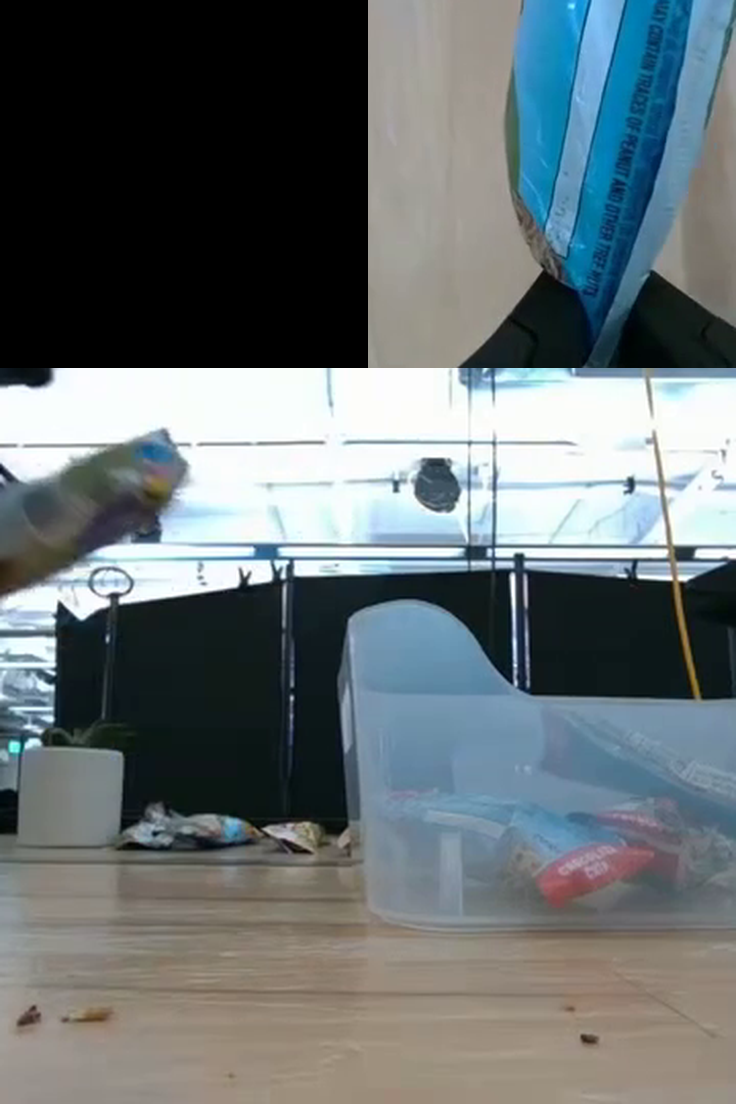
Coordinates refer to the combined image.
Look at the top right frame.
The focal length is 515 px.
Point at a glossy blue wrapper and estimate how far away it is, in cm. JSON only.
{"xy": [624, 97], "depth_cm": 7.2}
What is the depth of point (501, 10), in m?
0.22
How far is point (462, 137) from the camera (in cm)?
21.5
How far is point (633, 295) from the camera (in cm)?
8.2
